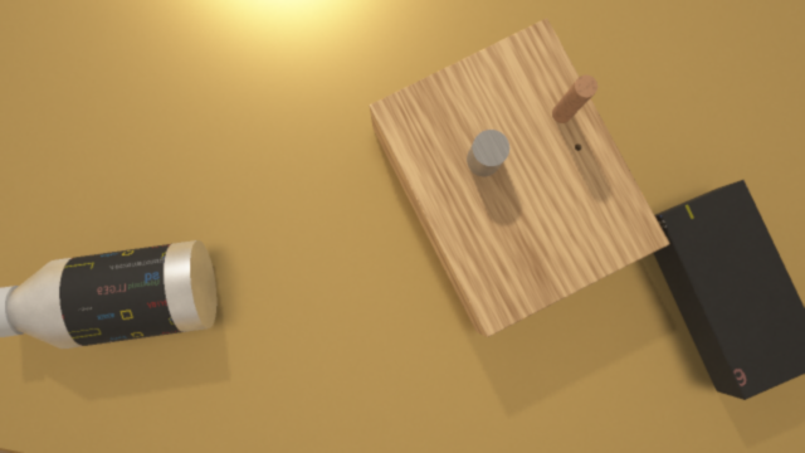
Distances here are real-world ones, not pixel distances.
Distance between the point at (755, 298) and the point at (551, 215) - 13.5 cm
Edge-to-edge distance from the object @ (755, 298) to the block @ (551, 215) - 1.0 cm
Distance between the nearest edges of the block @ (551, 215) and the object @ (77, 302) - 12.9 cm
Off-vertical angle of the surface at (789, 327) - 90°
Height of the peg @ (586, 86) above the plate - 5.4 cm
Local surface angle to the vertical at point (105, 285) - 77°
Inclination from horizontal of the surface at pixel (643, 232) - 0°
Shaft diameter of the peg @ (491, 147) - 2.0 cm
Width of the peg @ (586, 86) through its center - 1.2 cm
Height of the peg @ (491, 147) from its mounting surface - 3.3 cm
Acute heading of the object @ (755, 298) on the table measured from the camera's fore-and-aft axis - 25°
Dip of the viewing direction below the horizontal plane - 84°
